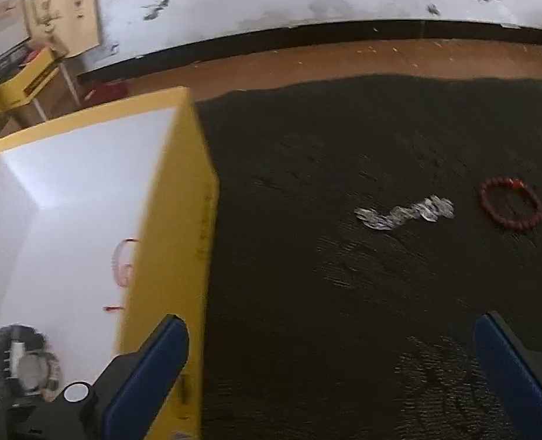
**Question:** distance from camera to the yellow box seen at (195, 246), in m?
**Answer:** 0.260

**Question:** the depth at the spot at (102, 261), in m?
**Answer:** 0.304

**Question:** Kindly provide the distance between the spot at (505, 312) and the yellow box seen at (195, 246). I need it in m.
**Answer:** 0.235

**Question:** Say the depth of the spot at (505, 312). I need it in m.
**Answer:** 0.217

